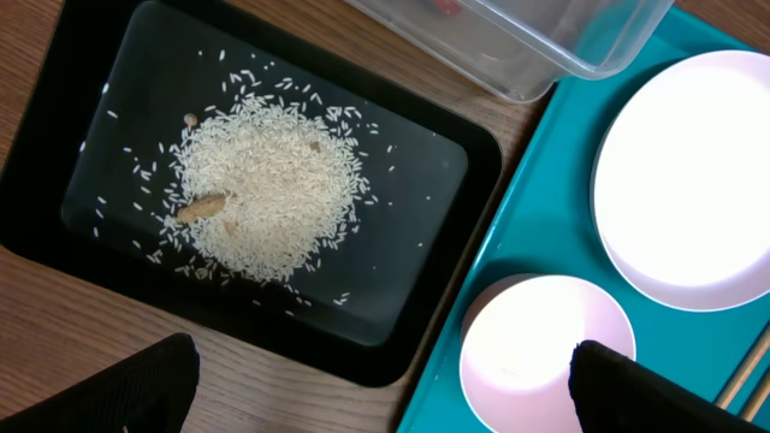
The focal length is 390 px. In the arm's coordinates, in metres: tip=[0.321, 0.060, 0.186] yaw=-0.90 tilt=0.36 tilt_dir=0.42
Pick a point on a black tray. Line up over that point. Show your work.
Black tray: pixel (391, 265)
Spot straight below the gripper: (360, 235)
Error right in the picture: about 0.022 m
Error up in the picture: about -0.022 m
Picture right, in the arm's axes = (cos(yaw), sin(yaw)) = (cos(-0.90), sin(-0.90)) = (0.622, -0.783)
Picture up, in the arm's axes = (-sin(yaw), cos(yaw)) = (0.783, 0.622)
Move = error right * picture right + error up * picture up = 0.022 * (0.622, -0.783) + (-0.022) * (0.783, 0.622) = (-0.004, -0.031) m
Goal = tip + move = (0.321, 0.060) + (-0.004, -0.031) = (0.317, 0.029) m
Length of the move = sqrt((-0.004)^2 + (-0.031)^2) = 0.031 m
Lined up before moving (within 0.02 m)? 0.031 >= 0.02, so no
